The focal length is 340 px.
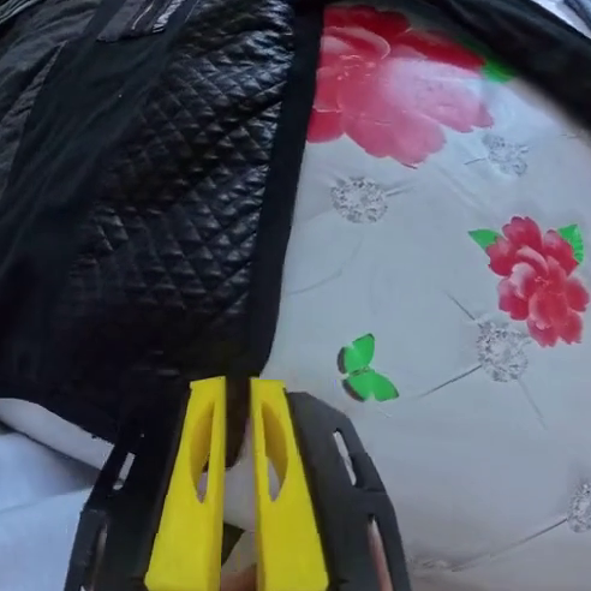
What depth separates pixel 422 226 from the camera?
201 mm

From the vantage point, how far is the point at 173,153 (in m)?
0.208

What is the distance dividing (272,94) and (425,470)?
246mm

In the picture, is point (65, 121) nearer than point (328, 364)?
No

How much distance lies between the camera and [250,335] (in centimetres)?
17.7

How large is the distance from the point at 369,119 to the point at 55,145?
0.810ft

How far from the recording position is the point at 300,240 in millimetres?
202

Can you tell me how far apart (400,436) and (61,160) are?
311mm

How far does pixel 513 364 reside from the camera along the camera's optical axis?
173 mm

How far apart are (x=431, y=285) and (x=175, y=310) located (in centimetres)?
14.3

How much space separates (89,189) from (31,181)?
0.078 metres

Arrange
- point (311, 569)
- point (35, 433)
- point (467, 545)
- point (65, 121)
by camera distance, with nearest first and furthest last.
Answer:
1. point (311, 569)
2. point (467, 545)
3. point (35, 433)
4. point (65, 121)

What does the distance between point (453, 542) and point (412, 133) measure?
25.2cm

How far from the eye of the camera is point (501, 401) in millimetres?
167

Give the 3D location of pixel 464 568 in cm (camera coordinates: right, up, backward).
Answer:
(11.2, -14.8, -14.6)

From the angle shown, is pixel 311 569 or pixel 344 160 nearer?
pixel 311 569

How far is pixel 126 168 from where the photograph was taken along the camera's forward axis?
0.210 metres

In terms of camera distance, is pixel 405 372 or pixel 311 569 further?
pixel 405 372

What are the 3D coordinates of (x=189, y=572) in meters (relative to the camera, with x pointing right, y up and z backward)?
(-0.019, -0.052, -0.047)

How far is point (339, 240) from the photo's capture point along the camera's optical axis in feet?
0.659

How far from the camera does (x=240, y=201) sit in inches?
7.76

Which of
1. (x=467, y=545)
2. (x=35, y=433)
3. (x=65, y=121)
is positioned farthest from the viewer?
(x=65, y=121)

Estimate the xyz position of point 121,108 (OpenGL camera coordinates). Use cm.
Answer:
(-12.7, 15.9, -23.6)
